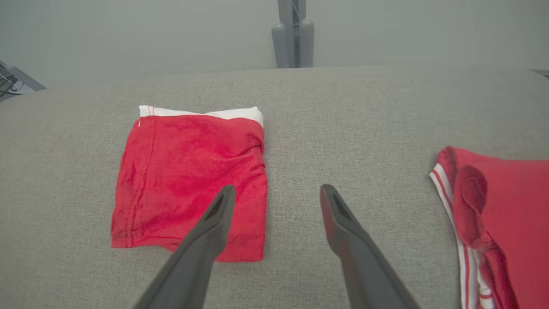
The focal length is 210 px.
(1) Which one is more in the foreground, the spot at (167, 29) or the spot at (282, 152)? Reply in plain English.
Solution: Should be the spot at (282, 152).
(2) Find the depth of the spot at (466, 172). (Unit: cm) Reply in plain English.
Solution: It's roughly 19.3 cm from the lens.
(3) Does the spot at (505, 105) or the spot at (410, 269) sit farther from the camera? Reply in plain English.
Solution: The spot at (505, 105) is the farther one.
(4) dist the spot at (505, 105) to the spot at (410, 269) in cm? Reply in plain English.
Solution: The distance is about 25.7 cm.
(5) Please determine how far apart the spot at (349, 59) and the spot at (286, 137) are. (Unit: cm) Reply in plain English.
Solution: Around 52.9 cm, point to point.
(6) Using depth, how far is the spot at (282, 152) from the spot at (466, 172) in cm? Reply in plain English.
Solution: roughly 18.0 cm
(7) Looking at this photo, what's the depth of the spot at (349, 59) in cm? Reply in plain English.
Solution: The camera is 66.0 cm from the spot at (349, 59).
